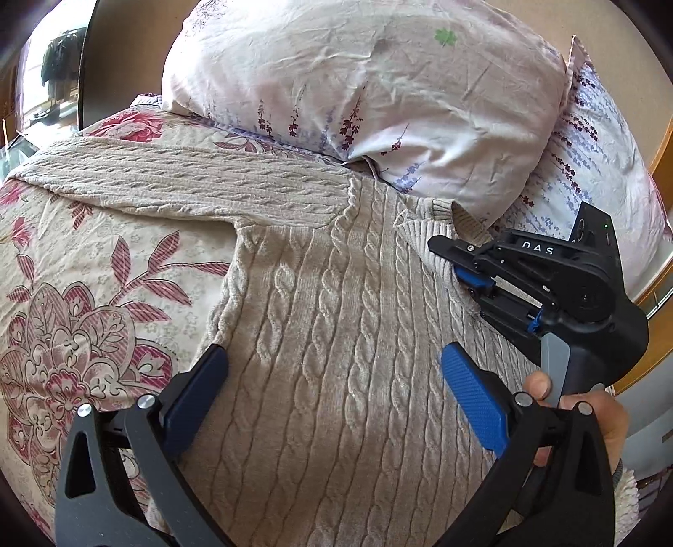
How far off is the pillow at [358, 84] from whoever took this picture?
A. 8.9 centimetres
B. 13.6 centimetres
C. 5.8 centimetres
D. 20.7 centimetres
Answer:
D
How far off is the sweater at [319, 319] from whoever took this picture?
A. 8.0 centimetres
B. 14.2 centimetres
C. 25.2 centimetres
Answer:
B
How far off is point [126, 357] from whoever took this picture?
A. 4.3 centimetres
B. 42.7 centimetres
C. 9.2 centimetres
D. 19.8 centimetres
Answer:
C
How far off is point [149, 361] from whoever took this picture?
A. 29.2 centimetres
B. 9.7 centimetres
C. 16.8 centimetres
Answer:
B
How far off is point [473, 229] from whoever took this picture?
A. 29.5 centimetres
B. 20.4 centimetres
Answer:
A
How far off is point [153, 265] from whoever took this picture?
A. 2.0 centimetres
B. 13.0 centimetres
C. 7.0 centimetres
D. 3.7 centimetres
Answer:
B
